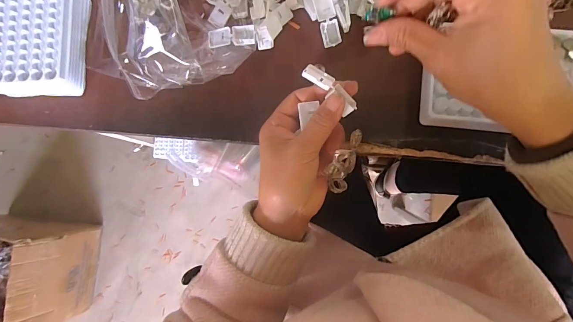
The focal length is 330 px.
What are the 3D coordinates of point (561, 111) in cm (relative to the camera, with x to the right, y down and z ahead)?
(16.2, -2.9, 20.2)

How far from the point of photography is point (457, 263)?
393mm

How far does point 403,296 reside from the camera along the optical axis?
0.235 metres

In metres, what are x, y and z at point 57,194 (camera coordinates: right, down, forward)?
(-0.785, 0.116, 1.109)

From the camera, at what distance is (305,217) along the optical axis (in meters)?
0.305

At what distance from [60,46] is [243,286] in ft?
1.054

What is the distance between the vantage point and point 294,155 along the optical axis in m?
0.275

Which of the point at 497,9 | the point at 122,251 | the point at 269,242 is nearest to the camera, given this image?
the point at 497,9

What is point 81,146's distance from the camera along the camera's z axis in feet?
3.708

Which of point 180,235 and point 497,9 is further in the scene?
point 180,235

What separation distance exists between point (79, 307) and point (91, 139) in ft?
1.790

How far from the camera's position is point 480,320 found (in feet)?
0.691

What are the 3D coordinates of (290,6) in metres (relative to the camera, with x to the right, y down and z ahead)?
(0.004, -0.170, 0.359)

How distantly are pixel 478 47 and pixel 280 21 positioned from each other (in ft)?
0.693

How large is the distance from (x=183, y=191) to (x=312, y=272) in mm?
774

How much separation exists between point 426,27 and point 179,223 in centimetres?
103.6

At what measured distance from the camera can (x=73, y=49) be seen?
14.23 inches

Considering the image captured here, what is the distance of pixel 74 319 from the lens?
106.1 centimetres

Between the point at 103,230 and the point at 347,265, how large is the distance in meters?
0.979

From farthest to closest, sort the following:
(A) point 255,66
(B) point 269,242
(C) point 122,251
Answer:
(C) point 122,251 → (A) point 255,66 → (B) point 269,242

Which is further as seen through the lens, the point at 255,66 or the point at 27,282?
the point at 27,282

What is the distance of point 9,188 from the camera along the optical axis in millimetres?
1184

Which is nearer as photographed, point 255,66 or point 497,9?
point 497,9
